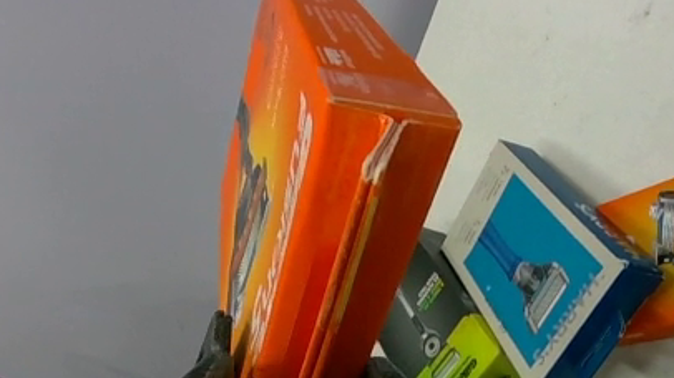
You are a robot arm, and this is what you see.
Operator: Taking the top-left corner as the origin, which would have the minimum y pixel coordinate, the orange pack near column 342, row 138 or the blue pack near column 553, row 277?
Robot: the orange pack
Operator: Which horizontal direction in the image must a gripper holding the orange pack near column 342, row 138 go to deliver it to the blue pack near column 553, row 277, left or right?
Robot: right
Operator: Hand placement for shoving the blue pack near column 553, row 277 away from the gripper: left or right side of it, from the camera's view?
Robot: left
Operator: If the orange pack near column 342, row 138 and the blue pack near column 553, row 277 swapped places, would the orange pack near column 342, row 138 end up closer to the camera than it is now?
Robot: no
